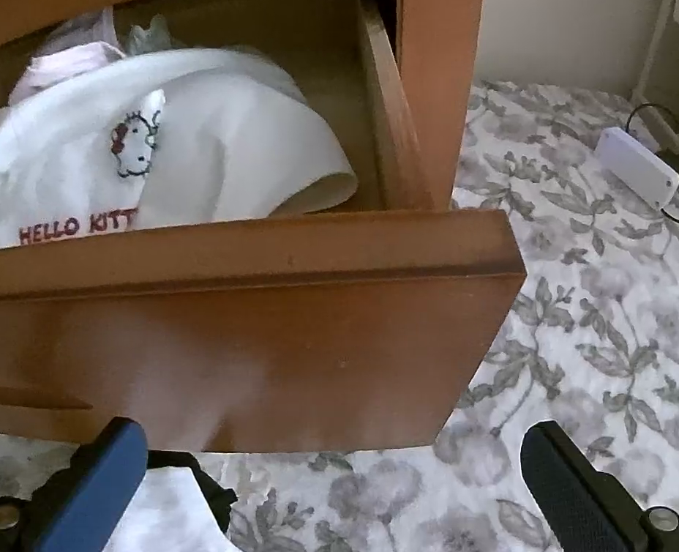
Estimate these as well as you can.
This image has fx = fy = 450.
(1) I want to know how far the spot at (x=552, y=140) is from the camera.
Solution: 52 cm
(2) distance from camera to the spot at (x=425, y=408)?
Solution: 15 cm
(3) depth from camera for the spot at (x=578, y=287)
Solution: 39 cm
(4) Give an estimate of the distance between the spot at (x=411, y=103) and the spot at (x=105, y=220).
Solution: 19 cm
(5) The spot at (x=518, y=410) and the spot at (x=289, y=541): which is further from the camera?
Solution: the spot at (x=518, y=410)
